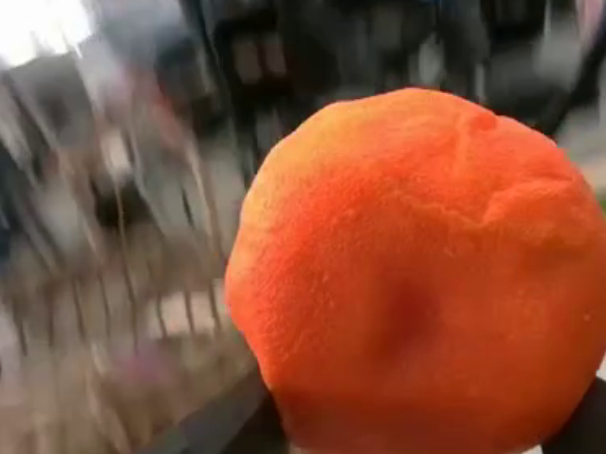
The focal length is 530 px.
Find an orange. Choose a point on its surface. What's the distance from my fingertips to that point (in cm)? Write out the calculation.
Where the fingertips would meet: pixel (415, 381), depth ≈ 11.0 cm
Orange: pixel (422, 285), depth ≈ 8.2 cm
Forward = object depth − fingertip depth = 8.2 − 11.0 = -2.8 cm
Right of the fingertips ≈ -0.1 cm
Down from the fingertips ≈ -2.0 cm
Total distance = √(forward² + right² + down²) = √((-2.8)² + (-0.1)² + (-2.0)²) = 3.4 cm
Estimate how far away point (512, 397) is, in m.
0.083
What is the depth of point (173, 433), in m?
0.071
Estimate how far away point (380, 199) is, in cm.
8.1
